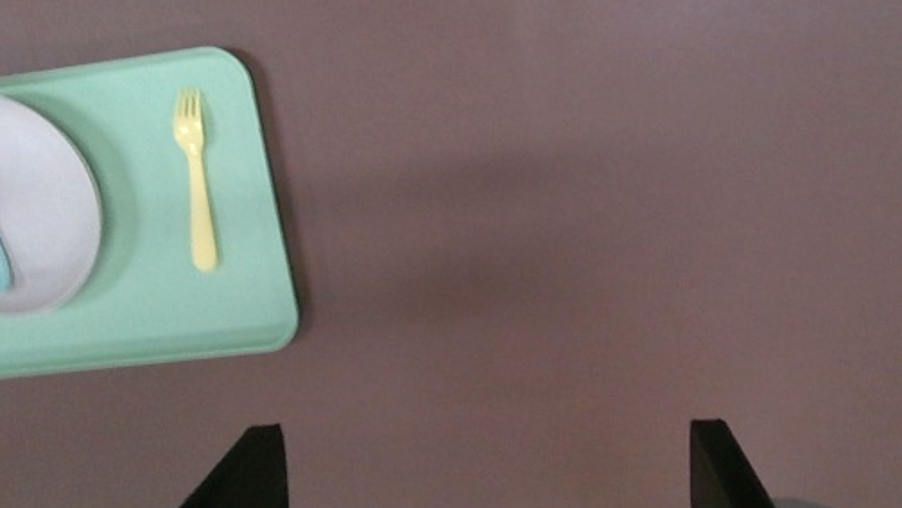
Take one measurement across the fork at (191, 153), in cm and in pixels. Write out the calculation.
Real size ≈ 15.6 cm
Opposite edges: (184, 90), (204, 271)
Apparent size = √((204 − 184)² + (271 − 90)²) = 182 px
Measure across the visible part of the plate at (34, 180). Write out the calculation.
Real size ≈ 18.5 cm
Opposite edges: (29, 108), (29, 313)
Apparent size = 313 − 108 = 205 px
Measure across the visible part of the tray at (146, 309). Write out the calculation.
Real size ≈ 27.1 cm
Opposite edges: (99, 63), (129, 363)
Apparent size = √((129 − 99)² + (363 − 63)²) = 301 px
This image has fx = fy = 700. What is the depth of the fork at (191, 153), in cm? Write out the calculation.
Distance = focal length × real size ÷ apparent size = 700 × 15.6 ÷ 182 = 60.0 cm
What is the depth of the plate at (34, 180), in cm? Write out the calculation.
Distance = focal length × real size ÷ apparent size = 700 × 18.5 ÷ 205 = 63.2 cm
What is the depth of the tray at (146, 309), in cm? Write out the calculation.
Distance = focal length × real size ÷ apparent size = 700 × 27.1 ÷ 301 = 63.0 cm
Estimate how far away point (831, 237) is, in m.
0.557
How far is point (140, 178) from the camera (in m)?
0.597
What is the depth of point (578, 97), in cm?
55.4
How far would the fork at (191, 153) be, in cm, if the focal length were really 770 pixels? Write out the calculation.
Distance = focal length × real size ÷ apparent size = 770 × 15.6 ÷ 182 = 66.0 cm
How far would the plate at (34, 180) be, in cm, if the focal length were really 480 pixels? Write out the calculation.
Distance = focal length × real size ÷ apparent size = 480 × 18.5 ÷ 205 = 43.3 cm
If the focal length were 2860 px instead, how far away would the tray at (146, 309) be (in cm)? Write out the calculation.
Distance = focal length × real size ÷ apparent size = 2860 × 27.1 ÷ 301 = 257.5 cm
